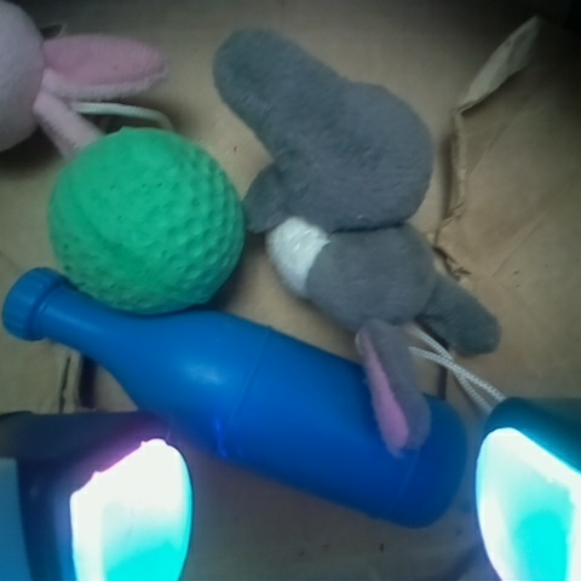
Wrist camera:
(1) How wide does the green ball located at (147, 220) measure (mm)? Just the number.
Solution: 41
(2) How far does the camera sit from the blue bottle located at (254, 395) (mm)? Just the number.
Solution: 84
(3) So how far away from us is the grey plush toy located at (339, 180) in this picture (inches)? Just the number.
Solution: 3.3
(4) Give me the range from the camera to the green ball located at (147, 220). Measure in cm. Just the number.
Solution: 7.6
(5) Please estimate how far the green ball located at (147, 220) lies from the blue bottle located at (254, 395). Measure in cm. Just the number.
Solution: 4.1
